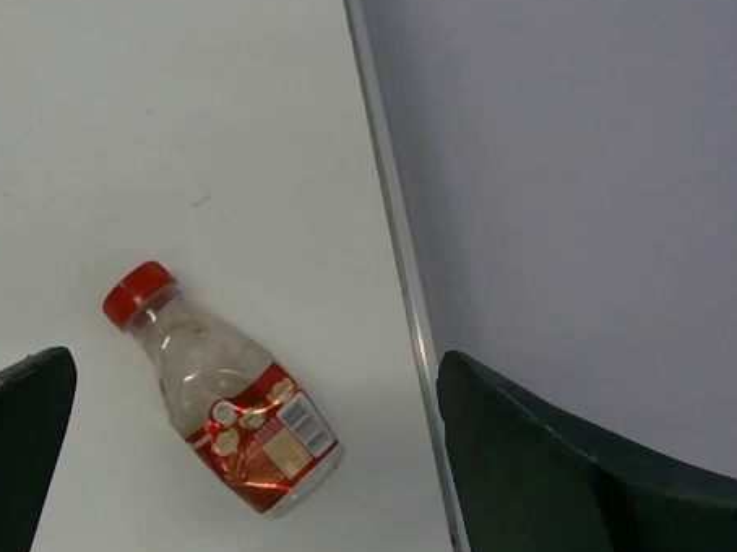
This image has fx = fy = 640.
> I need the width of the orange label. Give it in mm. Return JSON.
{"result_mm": 60}
